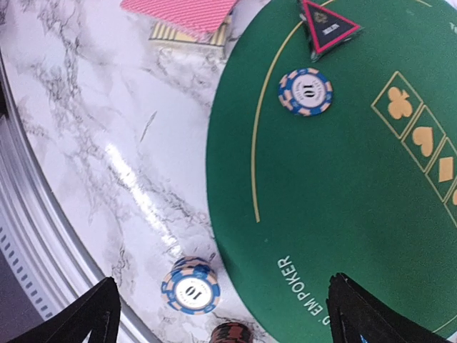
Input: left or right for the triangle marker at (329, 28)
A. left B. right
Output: B
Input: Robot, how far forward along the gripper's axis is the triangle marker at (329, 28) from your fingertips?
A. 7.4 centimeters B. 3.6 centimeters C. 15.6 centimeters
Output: C
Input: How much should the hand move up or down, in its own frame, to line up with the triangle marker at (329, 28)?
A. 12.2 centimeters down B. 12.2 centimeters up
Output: B
